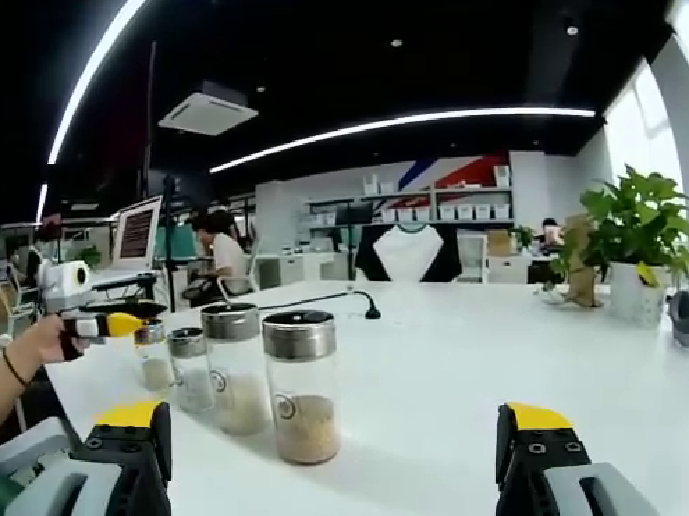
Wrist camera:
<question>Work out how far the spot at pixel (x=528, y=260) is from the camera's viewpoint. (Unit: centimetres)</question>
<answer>From the viewpoint of this photo, the spot at pixel (x=528, y=260) is 254.5 cm away.</answer>
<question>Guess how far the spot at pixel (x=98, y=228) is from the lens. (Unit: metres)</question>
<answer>Seen from the camera, the spot at pixel (x=98, y=228) lies at a depth of 4.568 m.</answer>
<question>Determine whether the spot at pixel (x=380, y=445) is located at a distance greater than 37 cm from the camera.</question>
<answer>No</answer>
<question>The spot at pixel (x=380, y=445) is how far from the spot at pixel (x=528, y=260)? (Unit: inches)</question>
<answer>Taking depth into account, the spot at pixel (x=528, y=260) and the spot at pixel (x=380, y=445) are 116.4 in apart.</answer>
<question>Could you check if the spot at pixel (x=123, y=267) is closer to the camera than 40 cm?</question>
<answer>No</answer>
